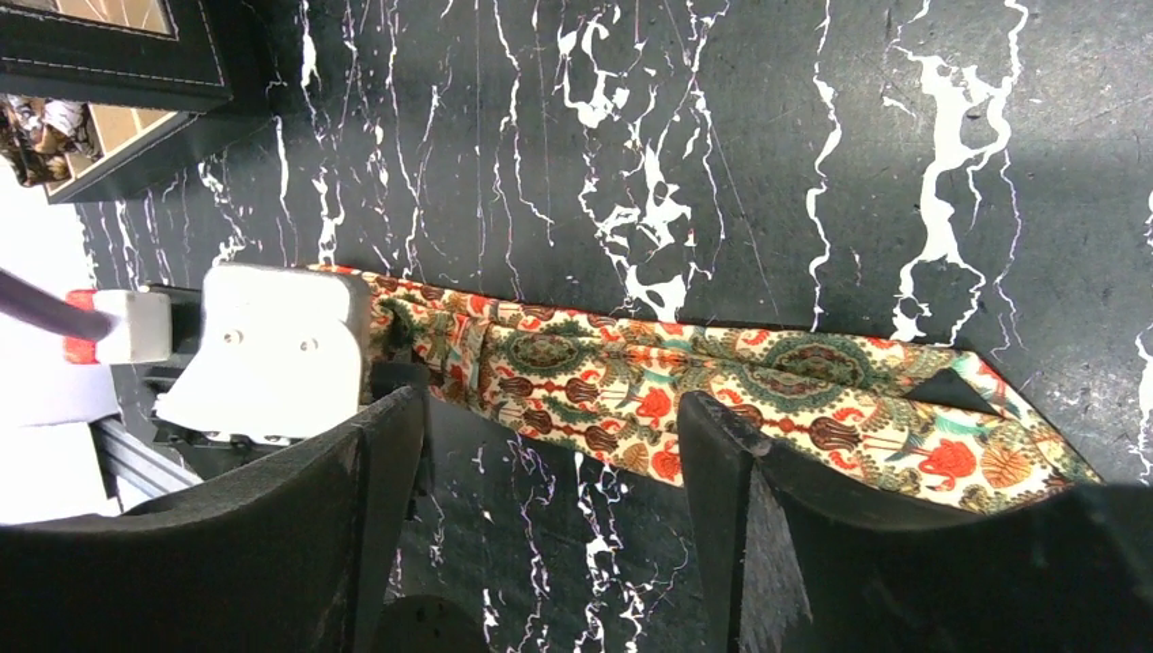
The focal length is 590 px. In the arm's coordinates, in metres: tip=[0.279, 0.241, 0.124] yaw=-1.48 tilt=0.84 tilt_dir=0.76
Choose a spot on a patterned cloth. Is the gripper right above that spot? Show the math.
Patterned cloth: pixel (574, 374)
Where the gripper would land: (707, 322)
Error right in the picture ≈ -0.055 m
Error up in the picture ≈ -0.028 m
Picture right, in the arm's axes = (cos(yaw), sin(yaw)) = (cos(-1.48), sin(-1.48)) = (0.091, -0.996)
Picture up, in the arm's axes = (-sin(yaw), cos(yaw)) = (0.996, 0.091)
Move = error right × picture right + error up × picture up = -0.055 × (0.091, -0.996) + (-0.028) × (0.996, 0.091) = (-0.033, 0.052) m
Goal = tip + move = (0.279, 0.241) + (-0.033, 0.052) = (0.246, 0.293) m
Length of the move = √((-0.033)² + 0.052²) = 0.062 m
Lined up (within 0.02 m)? 0.062 ≥ 0.02, so no
